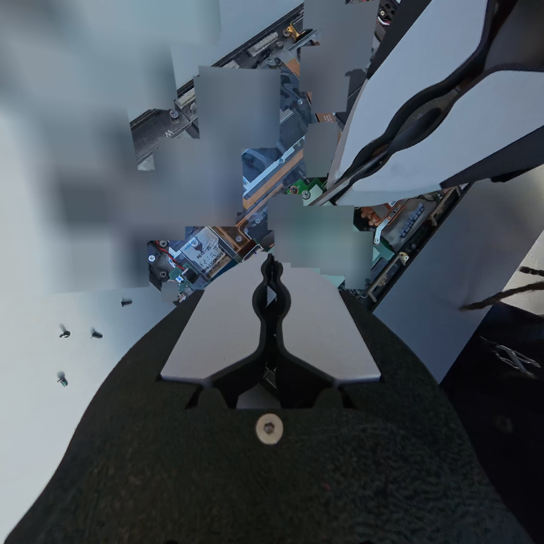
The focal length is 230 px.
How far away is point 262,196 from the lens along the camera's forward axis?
16.7 cm

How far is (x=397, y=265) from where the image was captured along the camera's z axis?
0.188 meters

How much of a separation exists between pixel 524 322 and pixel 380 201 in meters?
0.216

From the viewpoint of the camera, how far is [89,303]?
0.144 meters

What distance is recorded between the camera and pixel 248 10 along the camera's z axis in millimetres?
186

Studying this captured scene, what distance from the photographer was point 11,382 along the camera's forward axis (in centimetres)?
13.2

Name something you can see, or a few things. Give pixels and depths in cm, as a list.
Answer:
- opened laptop (259, 167): 16.9 cm
- white table (35, 441): 13.2 cm

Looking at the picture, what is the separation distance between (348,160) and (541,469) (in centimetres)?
24.4

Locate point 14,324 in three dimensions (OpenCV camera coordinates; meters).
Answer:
(-0.152, 0.031, 0.135)

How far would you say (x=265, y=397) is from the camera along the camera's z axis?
0.162 metres

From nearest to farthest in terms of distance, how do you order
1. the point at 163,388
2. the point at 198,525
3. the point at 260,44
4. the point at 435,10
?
the point at 198,525
the point at 163,388
the point at 435,10
the point at 260,44

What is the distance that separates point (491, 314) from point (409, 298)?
10.2cm

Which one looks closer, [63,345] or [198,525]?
[198,525]

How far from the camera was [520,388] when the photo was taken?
0.600ft

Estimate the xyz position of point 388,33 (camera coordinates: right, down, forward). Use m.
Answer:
(0.049, -0.101, 0.097)

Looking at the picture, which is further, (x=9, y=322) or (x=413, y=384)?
(x=9, y=322)

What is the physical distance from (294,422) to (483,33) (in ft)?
0.462

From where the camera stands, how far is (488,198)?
227 millimetres
